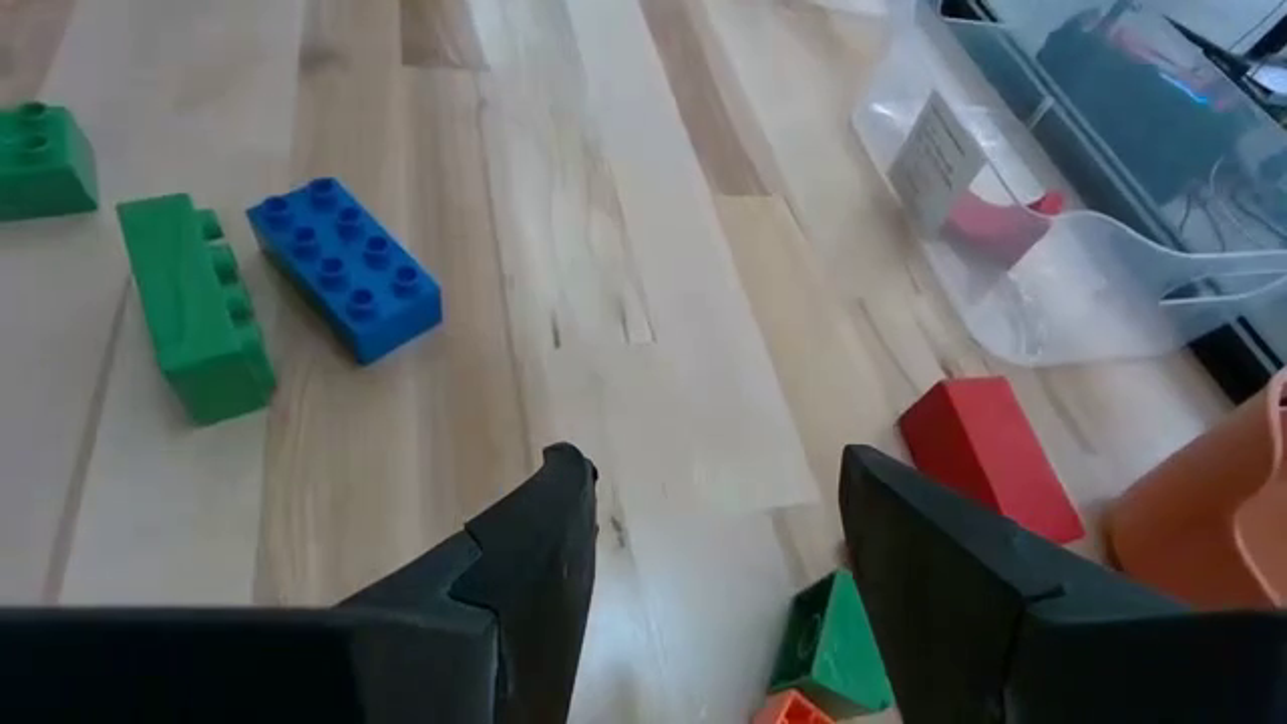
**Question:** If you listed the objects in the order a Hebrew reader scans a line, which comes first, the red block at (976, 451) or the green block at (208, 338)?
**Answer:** The red block.

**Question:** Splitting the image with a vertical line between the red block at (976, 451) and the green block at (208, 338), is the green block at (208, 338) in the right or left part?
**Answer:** Left.

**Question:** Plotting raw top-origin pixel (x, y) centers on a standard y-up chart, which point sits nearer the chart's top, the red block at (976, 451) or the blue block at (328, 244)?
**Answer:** The red block.

